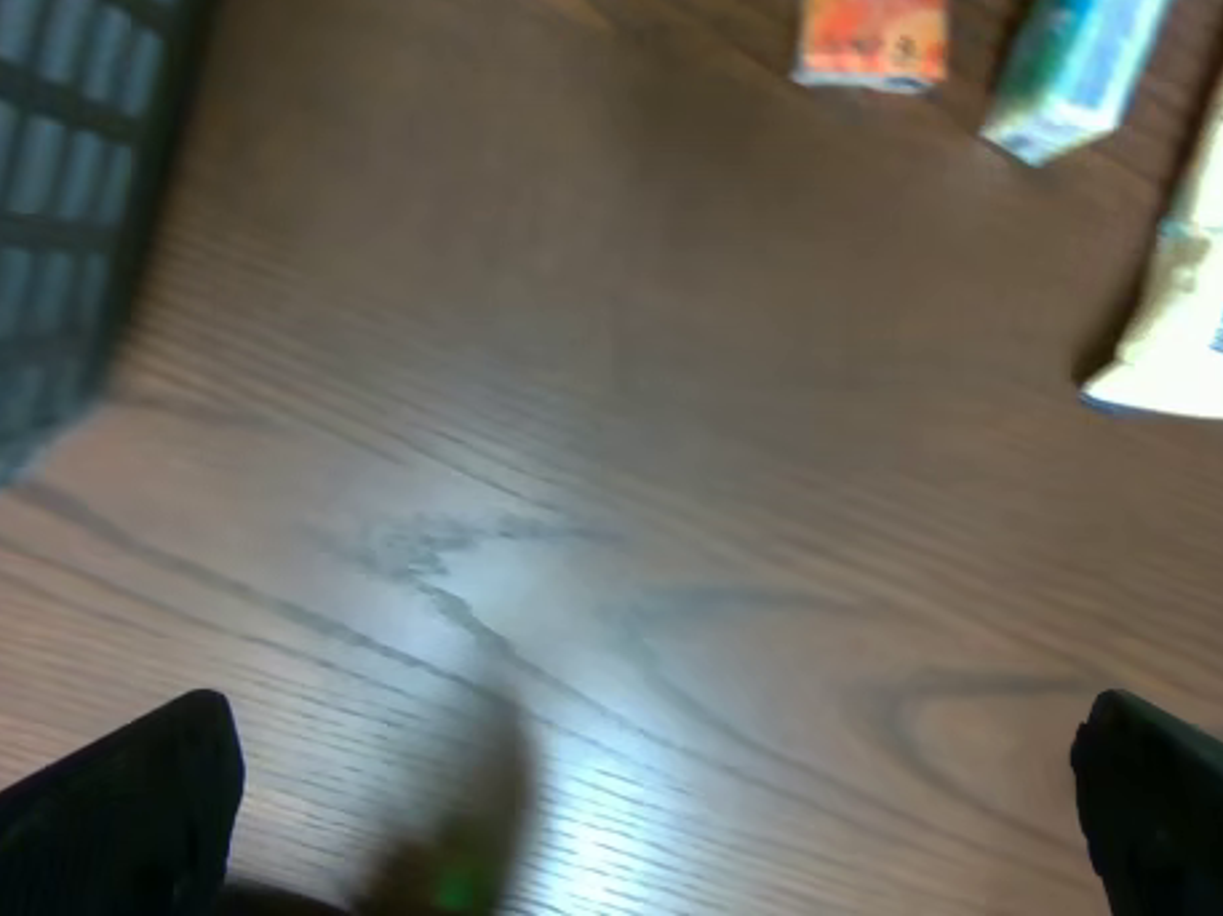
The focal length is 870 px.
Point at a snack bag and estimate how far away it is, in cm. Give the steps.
Position in the image: (871, 44)
Edges: (802, 24), (946, 24)
Span in the image = 946 - 802 = 144 px
Physical span ≈ 4.9 cm
Depth = focal length × physical span / span in the image = 870 × 4.9 / 144 = 29.6 cm
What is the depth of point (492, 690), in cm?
35.7
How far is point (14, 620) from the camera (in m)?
0.35
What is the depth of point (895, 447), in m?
0.35
